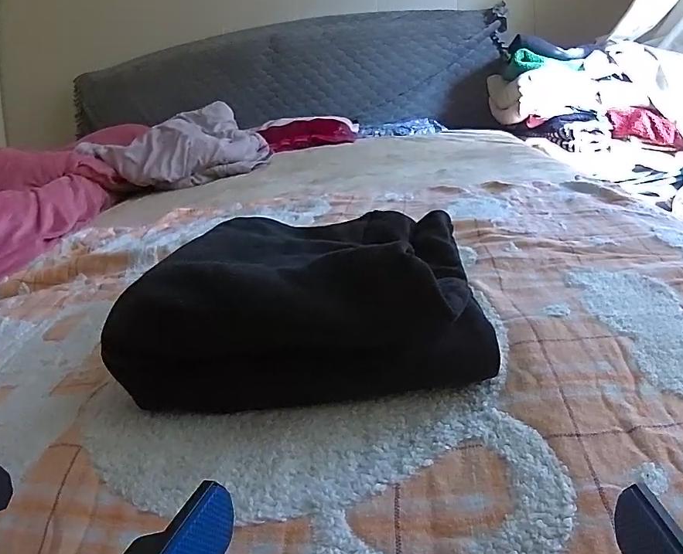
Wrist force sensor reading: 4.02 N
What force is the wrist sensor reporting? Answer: 4.02 N
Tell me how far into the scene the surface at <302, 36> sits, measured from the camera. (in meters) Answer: around 2.08 meters
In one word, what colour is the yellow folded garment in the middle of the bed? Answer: Black
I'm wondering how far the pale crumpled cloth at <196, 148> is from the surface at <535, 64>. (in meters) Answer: around 1.30 meters
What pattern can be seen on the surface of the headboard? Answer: The headboard has a quilted diamond pattern.
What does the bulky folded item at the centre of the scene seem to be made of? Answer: Soft fabric
